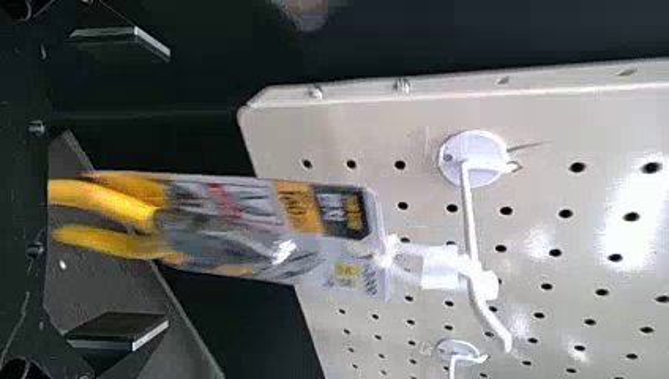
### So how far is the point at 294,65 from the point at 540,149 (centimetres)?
16.2 centimetres

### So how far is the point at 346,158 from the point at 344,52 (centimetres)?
7.3 centimetres

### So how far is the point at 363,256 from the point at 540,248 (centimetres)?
12.2 centimetres

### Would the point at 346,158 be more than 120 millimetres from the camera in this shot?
yes

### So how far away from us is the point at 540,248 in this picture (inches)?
7.8 inches

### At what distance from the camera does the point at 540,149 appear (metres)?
0.167 metres

